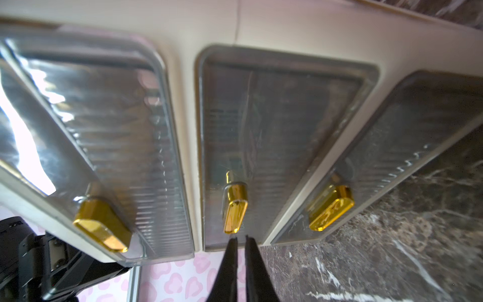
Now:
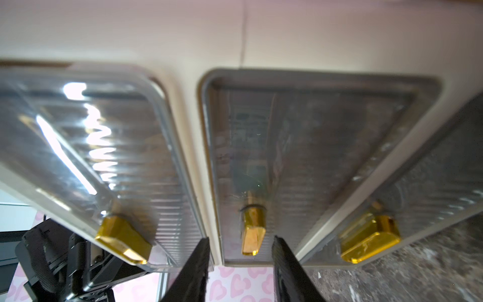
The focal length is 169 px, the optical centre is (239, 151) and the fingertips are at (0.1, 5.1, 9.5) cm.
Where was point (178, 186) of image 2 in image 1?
[167, 162]
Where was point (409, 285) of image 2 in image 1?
[360, 246]
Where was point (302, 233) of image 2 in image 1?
[277, 209]
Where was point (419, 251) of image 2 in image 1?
[367, 217]
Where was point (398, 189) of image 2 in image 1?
[350, 163]
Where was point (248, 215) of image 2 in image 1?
[232, 192]
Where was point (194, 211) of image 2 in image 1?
[180, 190]
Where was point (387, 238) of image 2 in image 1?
[345, 203]
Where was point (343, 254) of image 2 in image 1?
[311, 224]
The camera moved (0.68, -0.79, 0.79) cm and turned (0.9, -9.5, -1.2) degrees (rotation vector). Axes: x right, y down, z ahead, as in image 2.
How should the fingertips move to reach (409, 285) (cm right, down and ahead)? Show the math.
Match in image 1: (360, 246)
Lens distortion: small
With the camera's turn undone = (360, 246) rotated by (-0.9, 9.5, 1.2) degrees = (408, 268)
Shift in y = 268 - 285 = -17 px
Pixels from centre = 268 - 151 = 117 px
Depth = (focal length * move down - pixels from centre * move ahead) / shift = (169 * (-0.79) - 117 * 0.79) / (-17) = (-133.51 - 92.43) / (-17) = -225.94 / (-17) = 13.3 cm
Right of the camera ≈ 13.4 cm
Down from the camera ≈ 9.8 cm
From the fingertips = (right, down, depth) - fingertips = (13.4, 9.8, 13.3) - (0.1, 5.1, 9.5) = (13.3, 4.7, 3.8) cm
Is that point where the fingertips would close? no
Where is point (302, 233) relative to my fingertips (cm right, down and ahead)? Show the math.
Match in image 1: (277, 209)
Lens distortion: small
With the camera's turn undone = (277, 209) rotated by (-0.9, 9.5, 1.2) degrees = (307, 216)
Shift in y = 216 - 233 = -17 px
Pixels from centre = 216 - 151 = 65 px
Depth = (focal length * move down - pixels from centre * move ahead) / shift = (169 * (-0.79) - 65 * 0.79) / (-17) = (-133.51 - 51.35) / (-17) = -184.86 / (-17) = 10.9 cm
Right of the camera ≈ 4.1 cm
Down from the camera ≈ 4.9 cm
From the fingertips = (right, down, depth) - fingertips = (4.1, 4.9, 10.9) - (0.1, 5.1, 9.5) = (4.0, -0.2, 1.4) cm
Is that point where the fingertips would close? maybe
